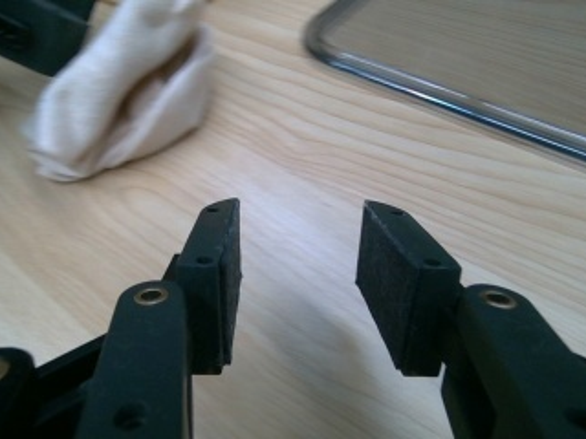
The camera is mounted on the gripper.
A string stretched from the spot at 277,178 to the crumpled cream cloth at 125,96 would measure 2.7 inches.
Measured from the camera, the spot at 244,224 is 5.7 inches away.
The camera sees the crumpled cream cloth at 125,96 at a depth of 6.1 inches.
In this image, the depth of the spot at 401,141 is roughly 6.5 inches.
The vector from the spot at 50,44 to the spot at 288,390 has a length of 6.5 inches.
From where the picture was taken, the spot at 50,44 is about 6.3 inches away.
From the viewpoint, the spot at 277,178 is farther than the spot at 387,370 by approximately 1.7 inches.
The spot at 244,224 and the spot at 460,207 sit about 3.1 inches from each other.
